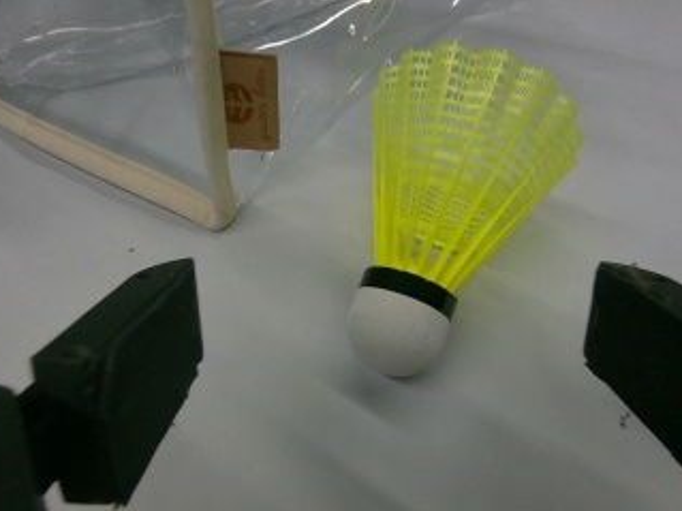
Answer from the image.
Check whether the distance from the camera to the yellow shuttlecock at pixel (454, 199) exceeds 5.4 cm. Yes or no? yes
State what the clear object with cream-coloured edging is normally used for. It is normally used for holding and carrying things.
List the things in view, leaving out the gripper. shuttlecock, clear bag with tan tag, pale surface
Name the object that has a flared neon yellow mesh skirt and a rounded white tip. It is a badminton shuttlecock.
